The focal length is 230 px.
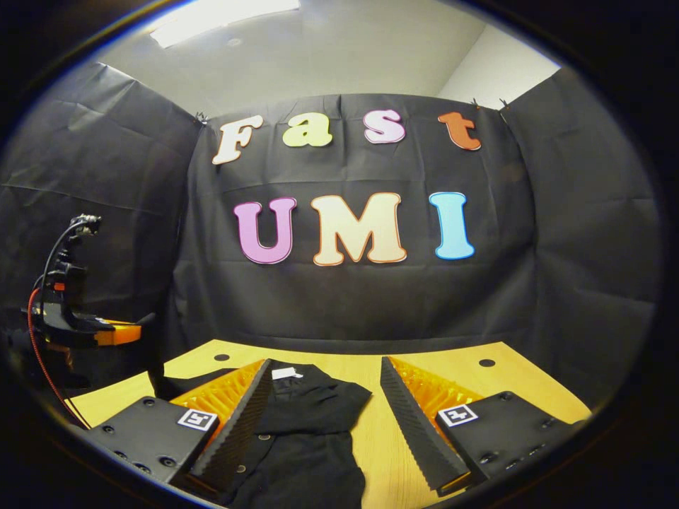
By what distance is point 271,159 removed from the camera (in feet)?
3.195

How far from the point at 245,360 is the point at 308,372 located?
0.717 feet

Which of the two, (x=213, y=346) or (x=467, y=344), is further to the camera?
(x=467, y=344)

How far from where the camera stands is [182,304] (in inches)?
34.61

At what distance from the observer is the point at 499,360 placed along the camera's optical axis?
48.5cm

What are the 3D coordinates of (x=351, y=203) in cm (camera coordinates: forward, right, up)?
(91.4, 5.2, 23.4)

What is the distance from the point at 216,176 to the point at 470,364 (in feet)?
4.434

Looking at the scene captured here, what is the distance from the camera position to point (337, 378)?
50.0 cm

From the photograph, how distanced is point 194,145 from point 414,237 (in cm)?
126.5

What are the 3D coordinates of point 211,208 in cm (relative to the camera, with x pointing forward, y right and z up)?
(96.6, -59.2, 26.0)

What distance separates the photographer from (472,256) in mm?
822

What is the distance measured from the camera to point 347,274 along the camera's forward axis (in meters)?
0.884

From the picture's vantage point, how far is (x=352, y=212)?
0.909 meters

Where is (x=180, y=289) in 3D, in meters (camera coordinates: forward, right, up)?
(0.890, -0.740, -0.167)

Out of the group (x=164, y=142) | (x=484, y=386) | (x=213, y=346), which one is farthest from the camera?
(x=164, y=142)

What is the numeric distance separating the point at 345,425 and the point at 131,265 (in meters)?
0.968

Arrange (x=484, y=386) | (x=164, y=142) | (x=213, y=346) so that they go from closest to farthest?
(x=484, y=386), (x=213, y=346), (x=164, y=142)

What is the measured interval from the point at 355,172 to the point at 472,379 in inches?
36.29

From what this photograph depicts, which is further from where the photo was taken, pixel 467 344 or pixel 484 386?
pixel 467 344

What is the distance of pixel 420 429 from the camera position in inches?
2.39

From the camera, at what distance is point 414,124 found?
91.7 cm

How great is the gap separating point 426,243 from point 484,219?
29.1 cm

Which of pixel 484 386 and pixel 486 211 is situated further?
pixel 486 211
